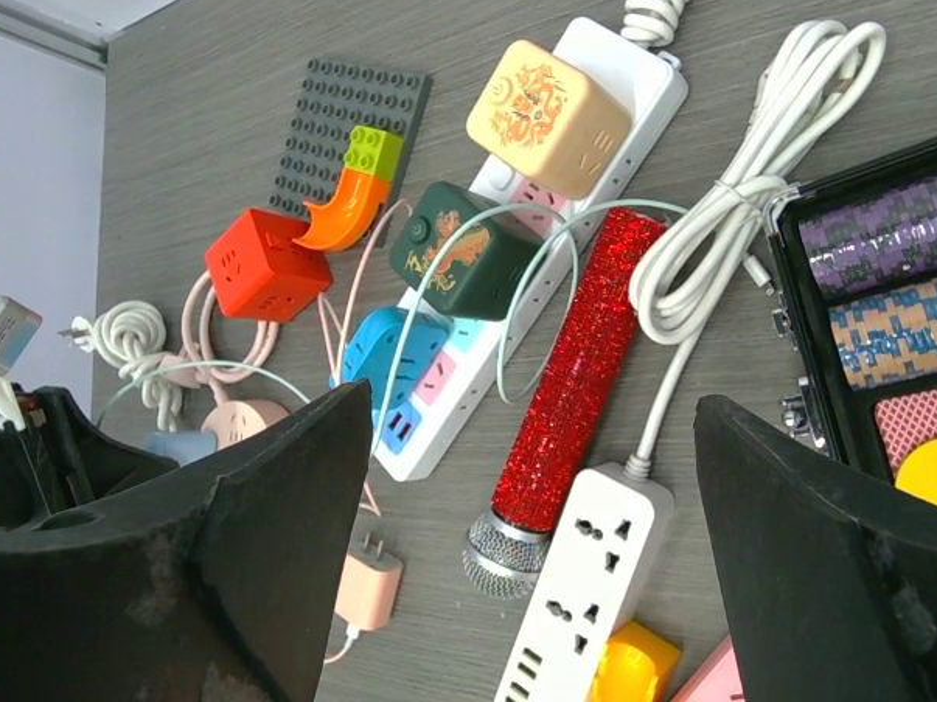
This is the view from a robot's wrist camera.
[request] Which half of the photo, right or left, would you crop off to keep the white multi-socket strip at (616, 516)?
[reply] Left.
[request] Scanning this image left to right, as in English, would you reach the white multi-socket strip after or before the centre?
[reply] After.
